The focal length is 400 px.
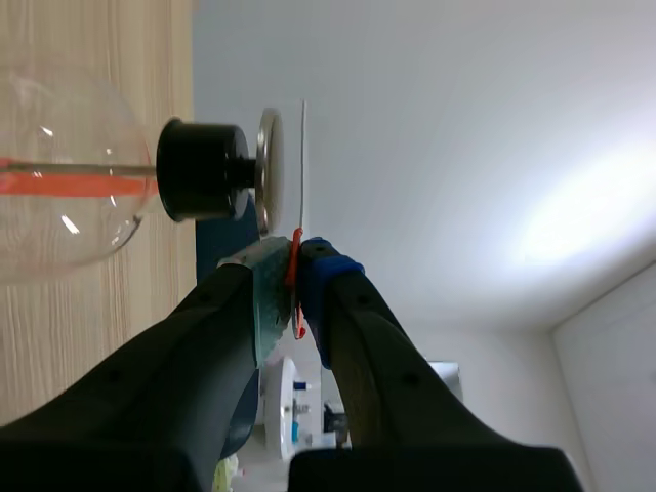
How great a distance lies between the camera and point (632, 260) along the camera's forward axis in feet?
6.18

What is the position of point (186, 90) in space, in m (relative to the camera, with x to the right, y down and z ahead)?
(-0.179, -0.185, 0.483)

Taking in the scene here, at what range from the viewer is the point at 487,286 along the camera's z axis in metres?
2.14

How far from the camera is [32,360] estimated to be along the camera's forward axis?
0.23 metres

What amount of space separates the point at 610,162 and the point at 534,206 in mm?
291

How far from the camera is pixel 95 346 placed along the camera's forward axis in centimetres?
29.5

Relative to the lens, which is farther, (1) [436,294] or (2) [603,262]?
(1) [436,294]

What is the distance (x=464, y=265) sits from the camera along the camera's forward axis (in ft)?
6.39

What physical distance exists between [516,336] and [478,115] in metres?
2.01

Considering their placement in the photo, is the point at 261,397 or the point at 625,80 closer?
the point at 625,80

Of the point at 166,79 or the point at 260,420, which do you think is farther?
the point at 260,420

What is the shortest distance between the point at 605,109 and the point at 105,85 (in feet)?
4.21

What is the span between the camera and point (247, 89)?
1031 millimetres

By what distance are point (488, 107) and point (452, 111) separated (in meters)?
0.10

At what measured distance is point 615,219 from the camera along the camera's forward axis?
1.60 metres

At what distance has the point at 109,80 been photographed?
308 mm

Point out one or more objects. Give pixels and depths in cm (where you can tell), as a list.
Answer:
- thin orange-red handle (293, 260)
- black stopper (200, 169): 13.6 cm
- metal plate (268, 169)

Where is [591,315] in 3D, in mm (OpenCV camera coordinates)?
(1505, 418, 2316)
